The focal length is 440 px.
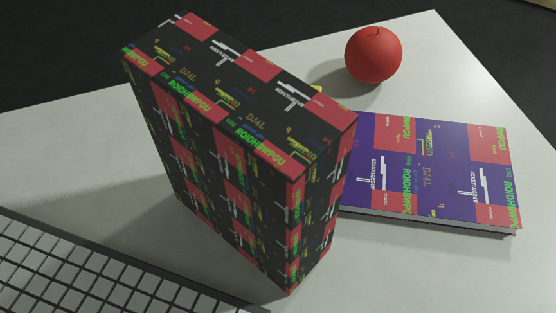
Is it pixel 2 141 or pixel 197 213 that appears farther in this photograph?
pixel 2 141

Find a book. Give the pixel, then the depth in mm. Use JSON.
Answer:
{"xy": [432, 173], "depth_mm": 469}

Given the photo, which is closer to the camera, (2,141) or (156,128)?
(156,128)

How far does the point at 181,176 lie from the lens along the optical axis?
0.40 m

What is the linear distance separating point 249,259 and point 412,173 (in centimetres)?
19.4

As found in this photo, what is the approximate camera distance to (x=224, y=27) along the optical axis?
6.226ft

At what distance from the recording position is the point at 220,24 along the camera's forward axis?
1.91 metres

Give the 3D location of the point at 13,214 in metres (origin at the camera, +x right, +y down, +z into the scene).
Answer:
(-0.269, 0.059, 0.448)

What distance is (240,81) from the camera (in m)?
0.29

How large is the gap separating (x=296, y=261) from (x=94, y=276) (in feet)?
0.63

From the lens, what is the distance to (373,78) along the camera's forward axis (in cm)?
53.2

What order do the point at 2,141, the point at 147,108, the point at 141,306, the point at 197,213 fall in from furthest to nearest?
the point at 2,141, the point at 197,213, the point at 141,306, the point at 147,108

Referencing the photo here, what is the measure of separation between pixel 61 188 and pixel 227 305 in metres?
0.23

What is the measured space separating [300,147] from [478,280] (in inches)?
10.65

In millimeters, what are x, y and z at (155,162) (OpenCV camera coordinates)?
(-138, 7, 500)

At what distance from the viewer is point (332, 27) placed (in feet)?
6.21

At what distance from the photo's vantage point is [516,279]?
41.9 centimetres

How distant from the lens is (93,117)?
539 millimetres

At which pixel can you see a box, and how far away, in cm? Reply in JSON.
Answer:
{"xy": [243, 143], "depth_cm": 25.8}
